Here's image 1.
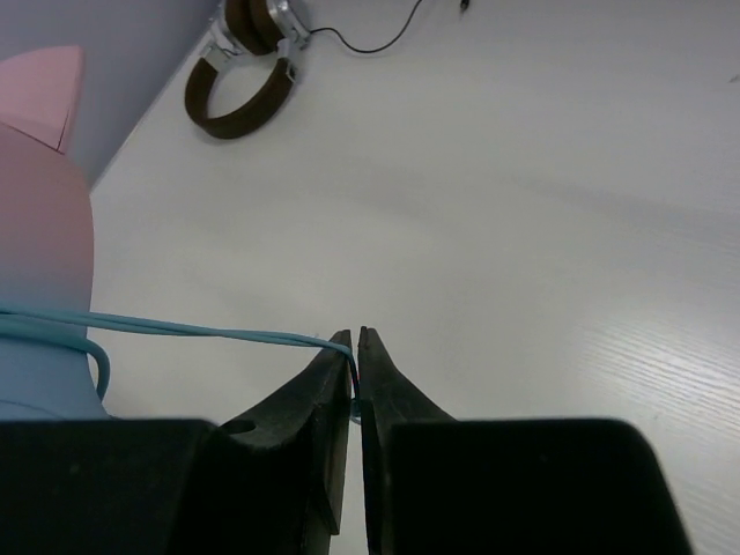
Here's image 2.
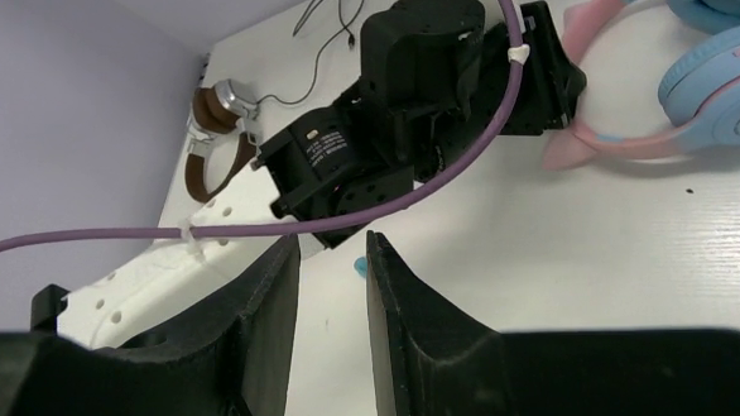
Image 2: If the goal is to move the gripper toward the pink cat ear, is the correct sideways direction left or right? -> Right
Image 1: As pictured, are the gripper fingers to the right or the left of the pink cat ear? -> Right
